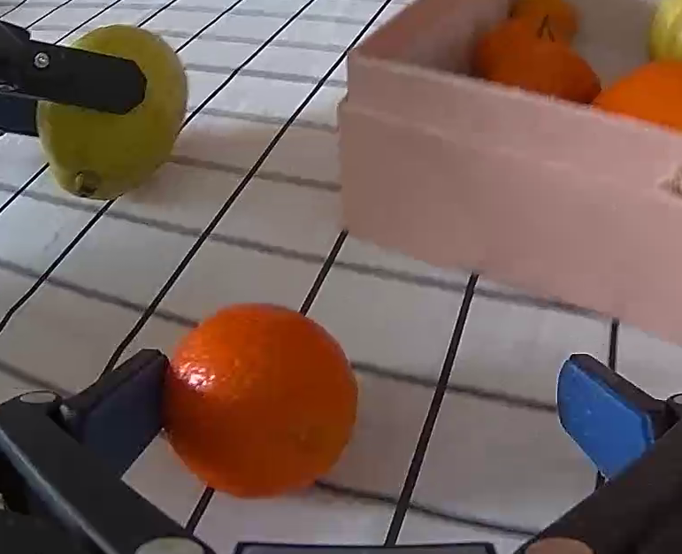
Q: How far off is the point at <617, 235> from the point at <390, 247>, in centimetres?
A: Taking depth into account, the point at <390, 247> and the point at <617, 235> are 7.8cm apart.
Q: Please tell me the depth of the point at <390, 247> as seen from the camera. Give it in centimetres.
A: The picture puts the point at <390, 247> at a depth of 22.3cm.
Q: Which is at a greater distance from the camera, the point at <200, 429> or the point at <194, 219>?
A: Of the point at <200, 429> and the point at <194, 219>, the more distant from the viewpoint is the point at <194, 219>.
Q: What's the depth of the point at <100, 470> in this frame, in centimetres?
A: Relative to the camera, the point at <100, 470> sits at a depth of 7.4cm.
